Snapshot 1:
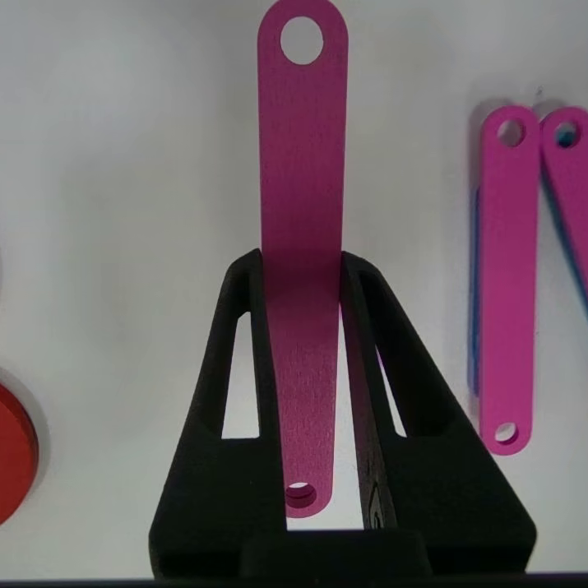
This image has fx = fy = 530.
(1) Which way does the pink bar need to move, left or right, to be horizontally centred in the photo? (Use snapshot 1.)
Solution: left
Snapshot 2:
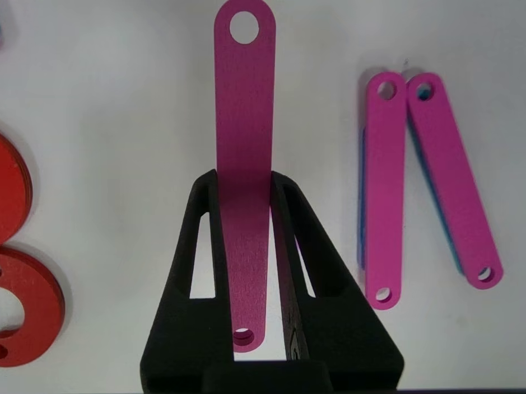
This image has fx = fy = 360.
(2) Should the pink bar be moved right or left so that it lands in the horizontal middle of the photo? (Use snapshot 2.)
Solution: left
